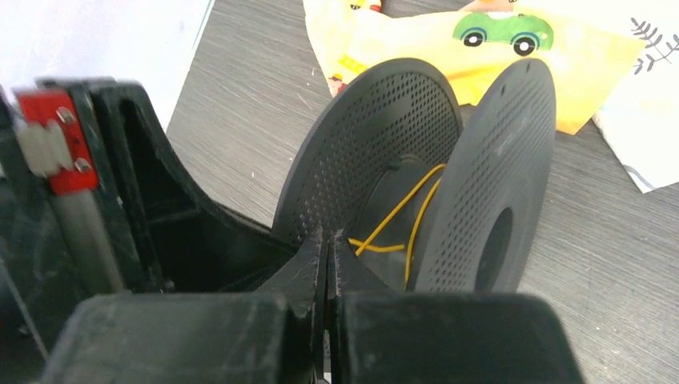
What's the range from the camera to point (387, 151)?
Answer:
The camera is 186 millimeters from point (387, 151).
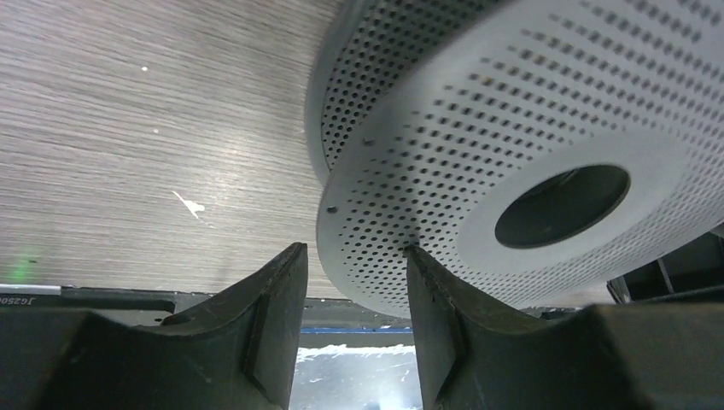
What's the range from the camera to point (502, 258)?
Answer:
The camera is 168 millimeters from point (502, 258).
